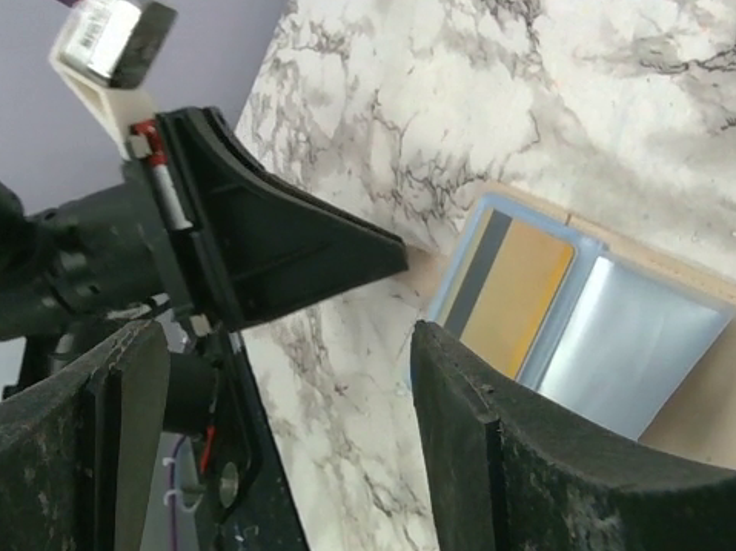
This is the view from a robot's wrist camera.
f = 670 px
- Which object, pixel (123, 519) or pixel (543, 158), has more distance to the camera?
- For pixel (123, 519) versus pixel (543, 158), the deeper object is pixel (543, 158).
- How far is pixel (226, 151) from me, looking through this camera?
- The scene depth at pixel (226, 151) is 313 mm.
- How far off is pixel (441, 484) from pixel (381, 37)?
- Measured point to point, pixel (381, 37) and pixel (441, 484) are 367 mm apart.
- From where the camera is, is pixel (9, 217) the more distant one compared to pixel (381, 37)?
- No.
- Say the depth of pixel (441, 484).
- The distance between the camera and pixel (441, 484) comes out to 115 mm.
